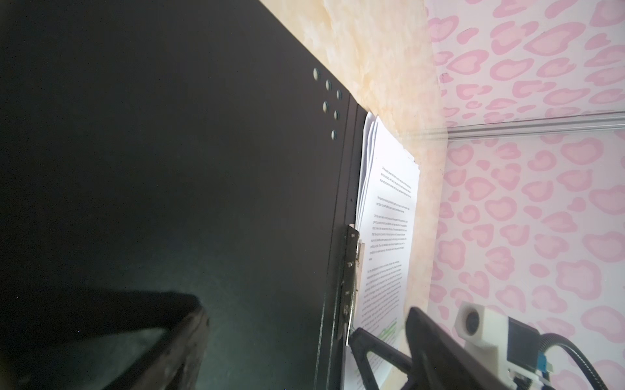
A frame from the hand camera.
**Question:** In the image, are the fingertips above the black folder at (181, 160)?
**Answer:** no

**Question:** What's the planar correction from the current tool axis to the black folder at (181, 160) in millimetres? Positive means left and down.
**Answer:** [+47, -61]

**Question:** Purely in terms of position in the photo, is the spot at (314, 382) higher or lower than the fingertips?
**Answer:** lower

